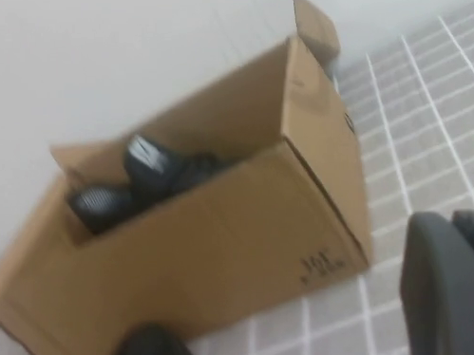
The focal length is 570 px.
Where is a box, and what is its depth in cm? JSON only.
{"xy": [215, 264], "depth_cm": 44.1}
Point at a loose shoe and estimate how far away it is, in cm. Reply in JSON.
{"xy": [152, 351], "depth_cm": 43.5}
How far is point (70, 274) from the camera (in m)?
0.464
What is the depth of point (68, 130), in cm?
85.6
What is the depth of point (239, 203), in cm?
40.9
